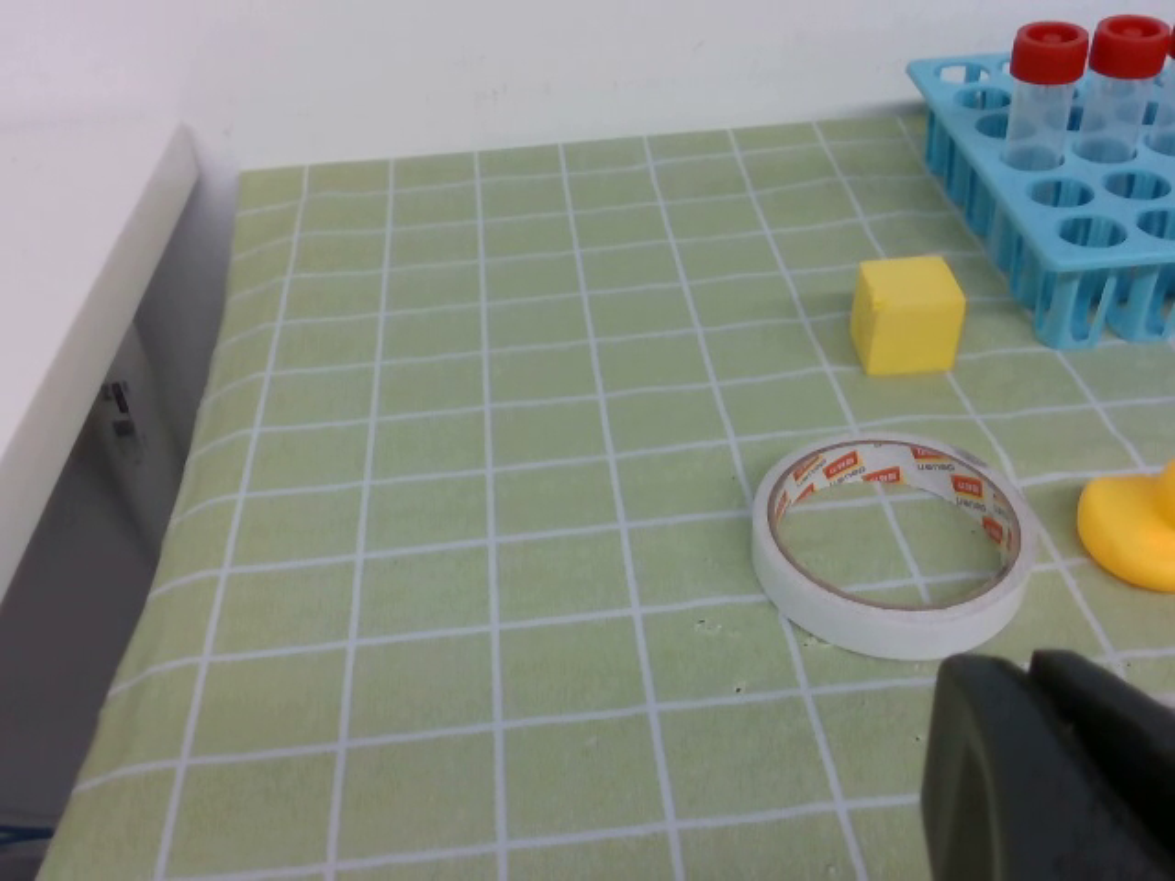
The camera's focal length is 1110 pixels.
What's the grasp width for the tape roll?
a: 6.8 in
b: 1.8 in
c: 1.0 in
d: 3.5 in
Answer: d
How do the blue rack and the tape roll compare, which is closer to the camera?
a: the blue rack
b: the tape roll
Answer: b
What distance separates the red cap at pixel (1051, 50) from the camera?
a: 52.2 in
b: 18.0 in
c: 30.7 in
d: 10.6 in
Answer: b
